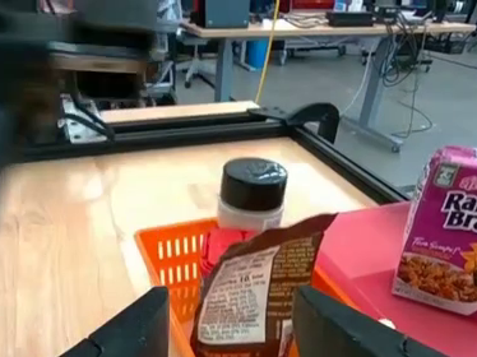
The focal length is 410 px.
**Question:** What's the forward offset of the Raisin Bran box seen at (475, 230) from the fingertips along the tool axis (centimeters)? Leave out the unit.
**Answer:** 17.4

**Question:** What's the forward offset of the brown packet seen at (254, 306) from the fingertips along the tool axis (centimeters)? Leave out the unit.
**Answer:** 10.5

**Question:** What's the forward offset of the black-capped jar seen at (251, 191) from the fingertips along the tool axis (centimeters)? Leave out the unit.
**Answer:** 16.4

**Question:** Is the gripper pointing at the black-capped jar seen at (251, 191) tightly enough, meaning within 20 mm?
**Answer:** No

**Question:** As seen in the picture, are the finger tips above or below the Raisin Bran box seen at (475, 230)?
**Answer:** Below

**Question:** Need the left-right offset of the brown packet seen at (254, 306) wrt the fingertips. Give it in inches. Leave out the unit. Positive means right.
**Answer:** +1.0

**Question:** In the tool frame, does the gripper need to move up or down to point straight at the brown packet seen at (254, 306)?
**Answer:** down

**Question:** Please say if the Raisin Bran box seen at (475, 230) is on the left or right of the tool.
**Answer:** right

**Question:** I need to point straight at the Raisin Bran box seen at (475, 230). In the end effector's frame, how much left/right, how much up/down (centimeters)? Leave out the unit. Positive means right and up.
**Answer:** [+19.0, -4.5]

